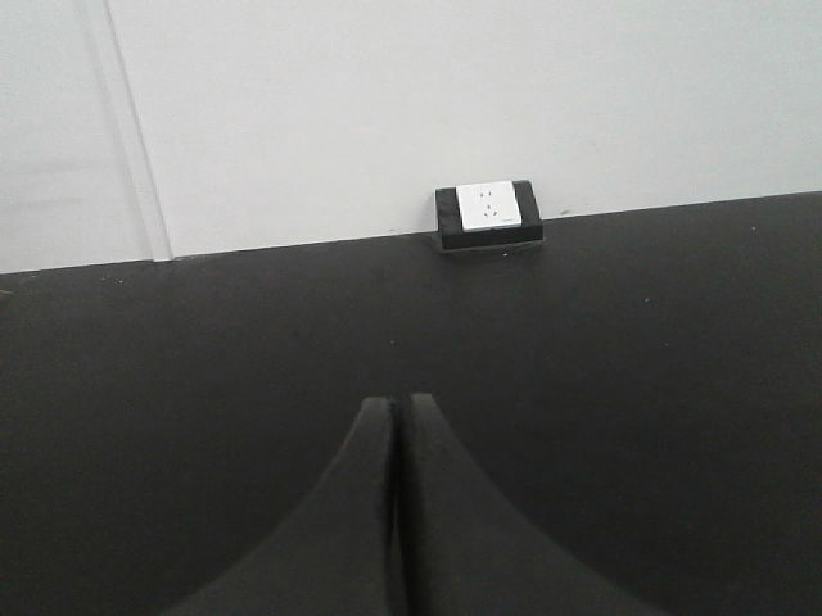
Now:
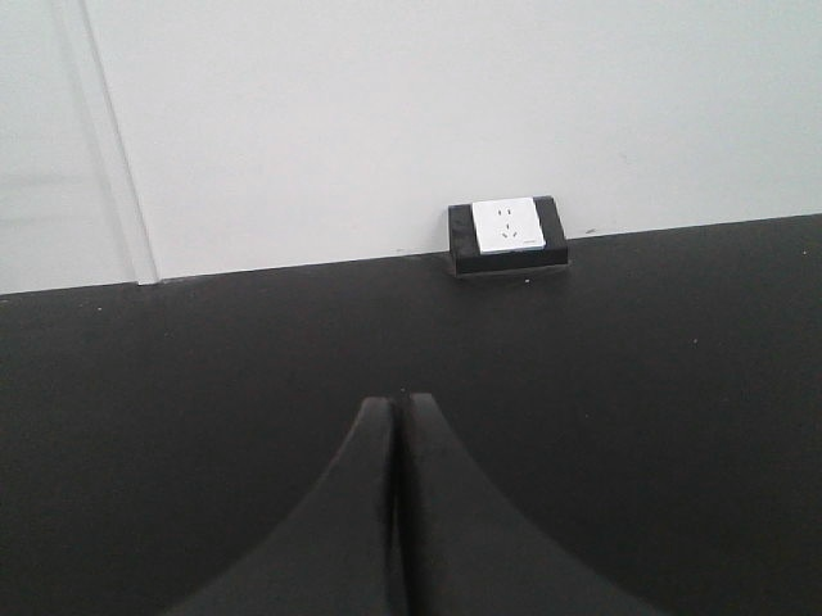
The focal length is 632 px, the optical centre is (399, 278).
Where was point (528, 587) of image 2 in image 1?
on the gripper
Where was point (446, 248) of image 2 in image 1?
[434, 228]
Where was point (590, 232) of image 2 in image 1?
[563, 214]
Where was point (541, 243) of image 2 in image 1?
[518, 221]
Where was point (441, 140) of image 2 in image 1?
[428, 129]
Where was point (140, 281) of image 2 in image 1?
[156, 259]
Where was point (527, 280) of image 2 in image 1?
[505, 254]
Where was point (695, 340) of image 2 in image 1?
[646, 300]
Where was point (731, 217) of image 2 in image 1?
[691, 199]
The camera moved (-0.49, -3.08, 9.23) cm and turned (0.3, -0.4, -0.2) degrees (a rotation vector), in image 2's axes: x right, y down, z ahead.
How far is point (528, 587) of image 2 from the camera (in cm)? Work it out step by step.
Match in image 1: it moves with the camera, so can't triangulate
Depth by eye: about 6.2 cm
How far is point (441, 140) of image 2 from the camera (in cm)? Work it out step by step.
Match in image 1: (428, 129)
Lens distortion: small
With the camera's turn undone = (428, 129) rotated by (-0.3, 0.4, 0.2) degrees = (433, 133)
Shift in x = 433 - 441 = -8 px, too small to triangulate
Depth by eye: about 84.9 cm
